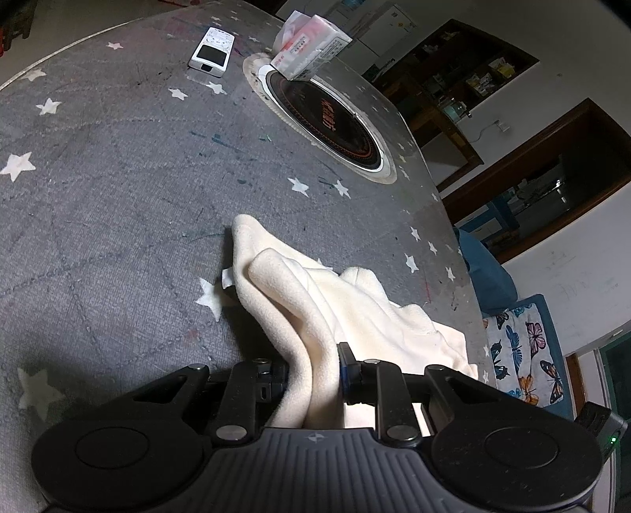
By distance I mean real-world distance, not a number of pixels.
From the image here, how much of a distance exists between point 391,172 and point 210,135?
33.3 centimetres

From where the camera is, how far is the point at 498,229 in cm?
294.5

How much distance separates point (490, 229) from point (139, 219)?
11.651 feet

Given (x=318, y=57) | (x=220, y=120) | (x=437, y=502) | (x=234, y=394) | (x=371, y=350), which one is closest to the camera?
(x=437, y=502)

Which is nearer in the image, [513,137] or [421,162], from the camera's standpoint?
[421,162]

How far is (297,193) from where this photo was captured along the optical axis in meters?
0.25

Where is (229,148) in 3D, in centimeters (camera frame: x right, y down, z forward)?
(-7.3, -10.7, 22.0)

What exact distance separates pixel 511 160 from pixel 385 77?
2688mm

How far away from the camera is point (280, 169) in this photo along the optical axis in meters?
0.25

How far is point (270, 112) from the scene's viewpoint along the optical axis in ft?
0.97

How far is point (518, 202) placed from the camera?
9.925 ft

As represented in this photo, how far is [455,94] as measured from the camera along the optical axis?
2.65 m

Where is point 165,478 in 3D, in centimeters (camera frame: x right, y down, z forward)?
(-3.0, 3.9, 4.2)

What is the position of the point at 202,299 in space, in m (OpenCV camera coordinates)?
(-0.062, 0.012, 0.149)

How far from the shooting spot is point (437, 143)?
8.630 ft

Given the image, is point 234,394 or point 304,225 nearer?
point 234,394

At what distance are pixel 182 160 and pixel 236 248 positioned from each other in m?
0.09

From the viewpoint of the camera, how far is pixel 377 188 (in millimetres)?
379

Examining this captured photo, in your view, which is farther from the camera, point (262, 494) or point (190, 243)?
point (190, 243)

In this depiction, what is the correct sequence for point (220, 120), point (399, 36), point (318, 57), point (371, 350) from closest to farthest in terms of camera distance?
point (371, 350) < point (220, 120) < point (318, 57) < point (399, 36)

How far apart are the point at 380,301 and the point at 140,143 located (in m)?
0.21

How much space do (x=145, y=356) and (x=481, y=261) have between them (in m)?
1.35

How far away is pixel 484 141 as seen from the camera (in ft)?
7.06
